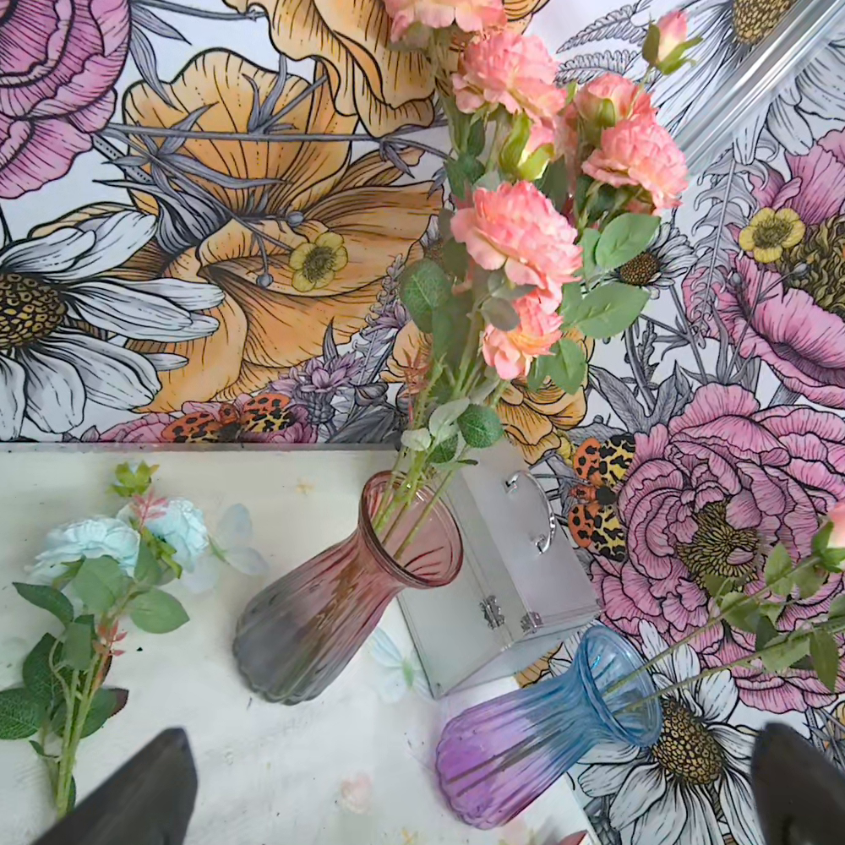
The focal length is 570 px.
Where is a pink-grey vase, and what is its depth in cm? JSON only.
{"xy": [309, 619], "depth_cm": 47.0}
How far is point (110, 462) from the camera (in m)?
0.550
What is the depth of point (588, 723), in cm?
49.2
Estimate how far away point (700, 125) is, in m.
0.669
